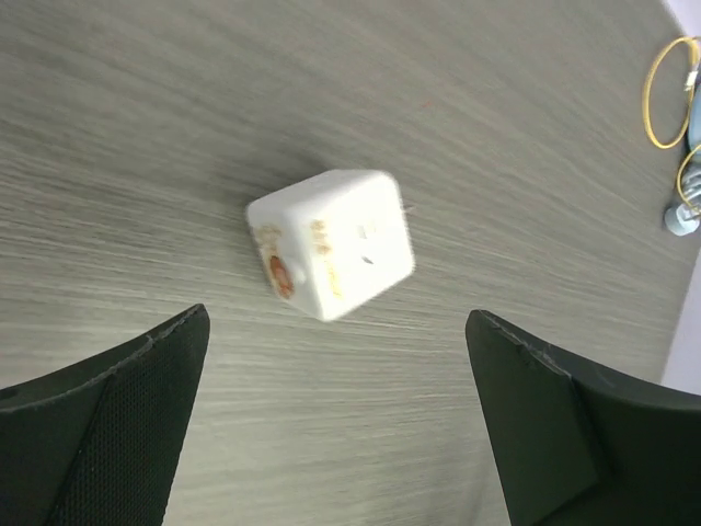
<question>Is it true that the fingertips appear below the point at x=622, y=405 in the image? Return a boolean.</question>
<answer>false</answer>
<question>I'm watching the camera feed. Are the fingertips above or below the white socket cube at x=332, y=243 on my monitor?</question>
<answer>below</answer>
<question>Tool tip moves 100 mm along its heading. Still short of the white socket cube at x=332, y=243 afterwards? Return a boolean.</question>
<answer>false</answer>
